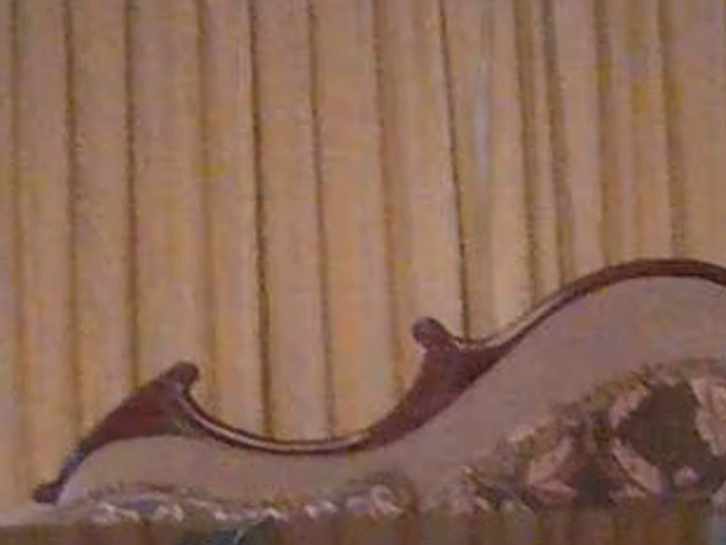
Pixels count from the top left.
distance from the surface at (x=36, y=330) to the surface at (x=523, y=101)? Use meters.
=> 1.50 m
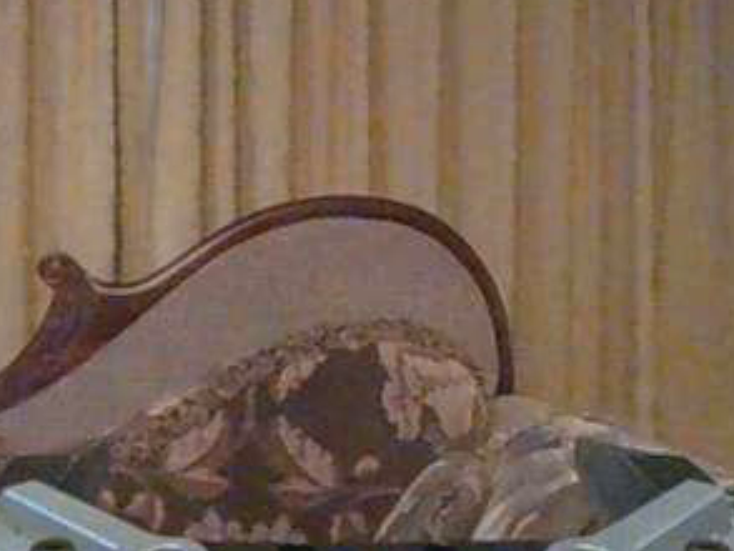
distance from the gold curtains @ (x=161, y=1) to the curvy-backed floral sofa @ (x=261, y=454)? Use meters.
=> 1.19 m
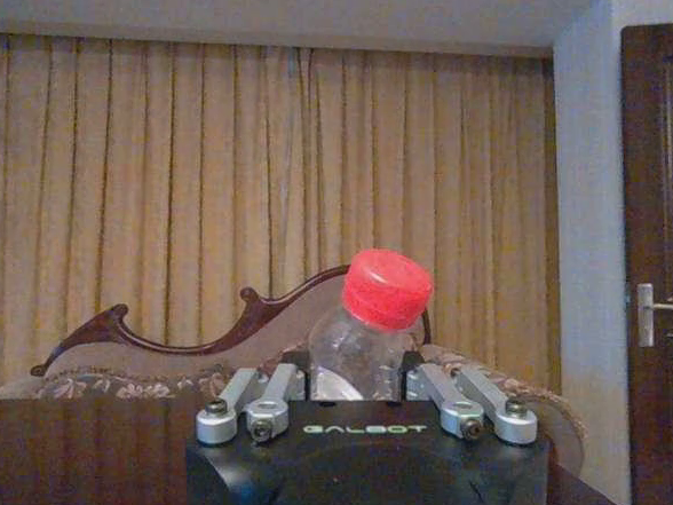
distance from the surface at (x=196, y=78) to the surface at (x=181, y=293)? Use meters.
=> 1.20 m
